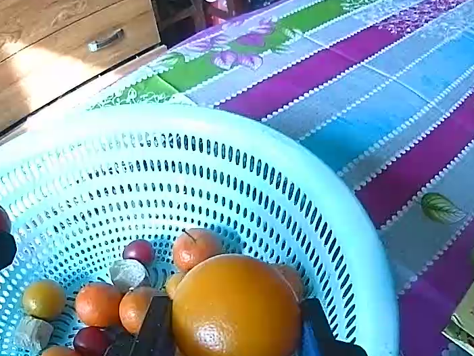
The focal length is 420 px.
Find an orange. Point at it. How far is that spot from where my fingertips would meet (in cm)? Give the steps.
Where the fingertips would meet: at (239, 318), depth ≈ 12.9 cm
Orange: at (236, 319), depth ≈ 10.0 cm
Forward = object depth - fingertip depth = 10.0 - 12.9 = -2.9 cm
Right of the fingertips ≈ -0.1 cm
Down from the fingertips ≈ -0.8 cm
Straight-line distance = √(forward² + right² + down²) = √((-2.9)² + (-0.1)² + (-0.8)²) = 3.0 cm
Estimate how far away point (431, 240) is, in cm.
35.0
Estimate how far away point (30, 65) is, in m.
0.953
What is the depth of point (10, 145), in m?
0.309
